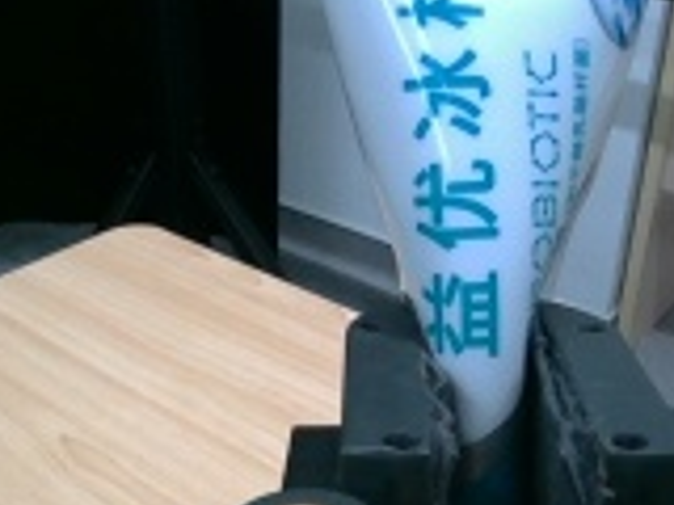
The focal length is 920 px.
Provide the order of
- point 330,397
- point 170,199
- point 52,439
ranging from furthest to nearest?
point 170,199
point 330,397
point 52,439

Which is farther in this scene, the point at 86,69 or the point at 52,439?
the point at 86,69

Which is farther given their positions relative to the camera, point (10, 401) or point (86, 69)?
point (86, 69)

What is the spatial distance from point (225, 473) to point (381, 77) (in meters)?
0.357

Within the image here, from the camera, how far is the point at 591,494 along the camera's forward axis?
74 mm

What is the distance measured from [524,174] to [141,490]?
359 millimetres

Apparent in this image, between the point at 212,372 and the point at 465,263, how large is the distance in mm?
417

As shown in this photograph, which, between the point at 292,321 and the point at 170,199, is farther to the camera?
the point at 170,199

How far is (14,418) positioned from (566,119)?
0.422 metres

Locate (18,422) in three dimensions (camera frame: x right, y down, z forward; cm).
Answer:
(-15.6, 8.4, 45.5)

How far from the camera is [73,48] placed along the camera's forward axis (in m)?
1.675

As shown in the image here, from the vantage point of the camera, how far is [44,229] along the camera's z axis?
2012 millimetres

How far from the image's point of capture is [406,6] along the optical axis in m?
0.086

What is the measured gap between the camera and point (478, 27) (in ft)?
0.282

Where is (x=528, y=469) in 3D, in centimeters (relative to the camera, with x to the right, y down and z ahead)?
(2.0, 2.2, 9.3)

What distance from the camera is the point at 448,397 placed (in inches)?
3.57

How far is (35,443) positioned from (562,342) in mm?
394

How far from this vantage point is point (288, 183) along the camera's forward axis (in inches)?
73.66

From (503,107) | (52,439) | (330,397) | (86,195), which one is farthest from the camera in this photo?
(86,195)

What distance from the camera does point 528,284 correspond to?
3.59 inches

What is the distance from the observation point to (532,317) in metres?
0.095

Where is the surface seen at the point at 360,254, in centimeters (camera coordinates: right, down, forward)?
(4.9, 0.6, 184.2)

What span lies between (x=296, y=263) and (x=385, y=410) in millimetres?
1842
